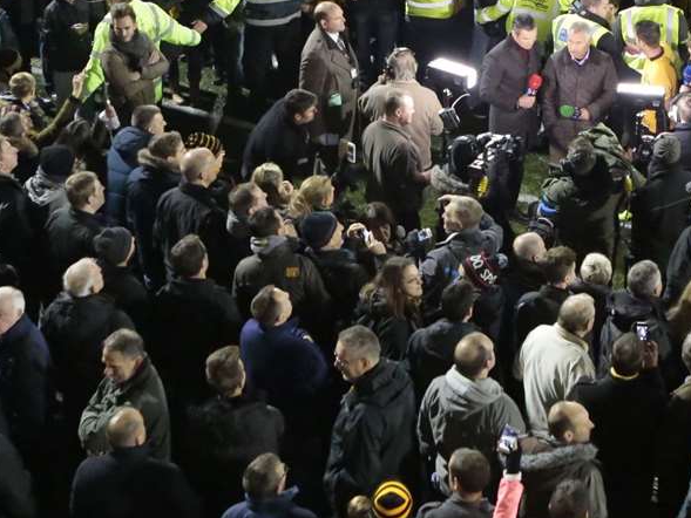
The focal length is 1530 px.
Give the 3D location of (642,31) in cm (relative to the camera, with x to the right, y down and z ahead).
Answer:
(195, -150, 985)

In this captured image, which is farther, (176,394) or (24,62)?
(24,62)

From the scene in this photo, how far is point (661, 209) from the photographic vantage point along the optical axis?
29.2 ft

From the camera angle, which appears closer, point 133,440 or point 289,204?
point 133,440

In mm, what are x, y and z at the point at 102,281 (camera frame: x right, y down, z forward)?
(-1209, 107, 7780)

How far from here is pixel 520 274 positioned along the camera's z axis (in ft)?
26.5

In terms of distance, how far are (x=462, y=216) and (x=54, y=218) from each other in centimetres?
226

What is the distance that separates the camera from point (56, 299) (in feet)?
25.6

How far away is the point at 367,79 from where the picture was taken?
40.8ft

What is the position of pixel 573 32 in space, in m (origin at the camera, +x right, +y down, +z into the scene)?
(1.51, -1.51, 9.99)

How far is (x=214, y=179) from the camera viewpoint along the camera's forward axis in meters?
8.80

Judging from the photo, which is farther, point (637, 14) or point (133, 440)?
point (637, 14)

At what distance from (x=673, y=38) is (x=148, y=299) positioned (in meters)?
4.45

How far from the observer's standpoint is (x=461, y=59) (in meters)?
12.2

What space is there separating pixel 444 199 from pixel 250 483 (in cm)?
258

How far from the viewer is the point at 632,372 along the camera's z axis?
697 cm

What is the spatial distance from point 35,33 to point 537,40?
439 cm

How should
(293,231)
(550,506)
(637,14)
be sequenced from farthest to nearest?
(637,14), (293,231), (550,506)

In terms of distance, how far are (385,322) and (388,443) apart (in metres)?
0.71

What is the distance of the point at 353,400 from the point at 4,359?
69.1 inches

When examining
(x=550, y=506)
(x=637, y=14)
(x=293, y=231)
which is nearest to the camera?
(x=550, y=506)

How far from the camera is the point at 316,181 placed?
8427 millimetres

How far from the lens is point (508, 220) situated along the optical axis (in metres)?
10.6
